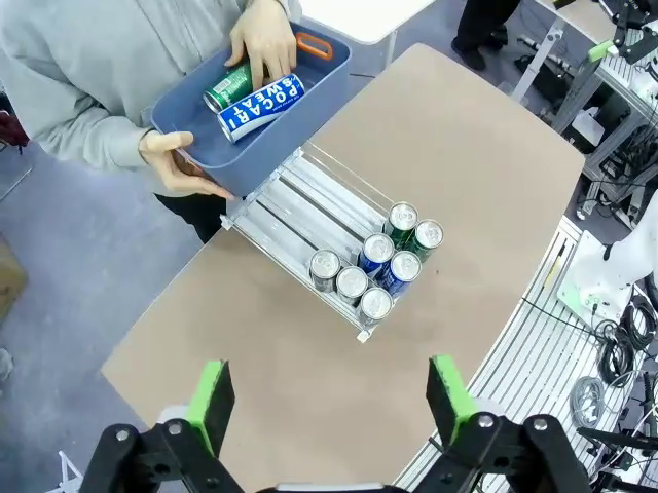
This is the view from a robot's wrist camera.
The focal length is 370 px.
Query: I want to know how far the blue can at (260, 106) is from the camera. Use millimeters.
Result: About 510 millimeters
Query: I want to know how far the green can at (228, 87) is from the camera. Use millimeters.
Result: About 525 millimeters
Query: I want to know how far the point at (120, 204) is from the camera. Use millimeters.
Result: About 1741 millimeters
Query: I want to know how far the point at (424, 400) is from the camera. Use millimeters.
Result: About 661 millimeters
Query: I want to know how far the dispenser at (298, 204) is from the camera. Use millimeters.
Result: About 774 millimeters
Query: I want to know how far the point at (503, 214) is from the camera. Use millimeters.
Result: About 786 millimeters
